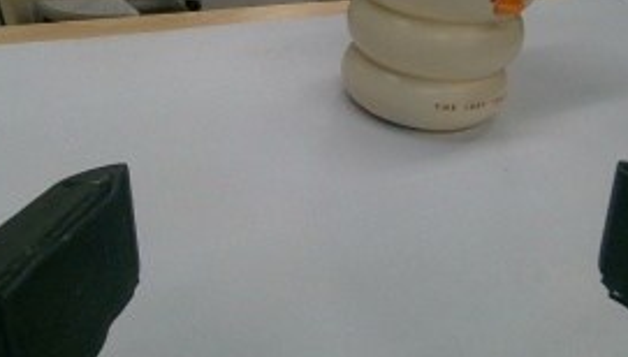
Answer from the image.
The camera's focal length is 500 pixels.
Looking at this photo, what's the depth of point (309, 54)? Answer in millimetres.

The depth is 374 millimetres.

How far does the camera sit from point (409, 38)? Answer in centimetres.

26.1 centimetres from the camera.

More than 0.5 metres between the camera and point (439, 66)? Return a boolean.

False

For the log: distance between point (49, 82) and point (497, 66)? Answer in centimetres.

My estimate is 27.1 centimetres.

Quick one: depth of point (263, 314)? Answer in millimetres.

It's about 186 millimetres away.

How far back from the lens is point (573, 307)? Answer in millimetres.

The camera is 198 millimetres from point (573, 307).

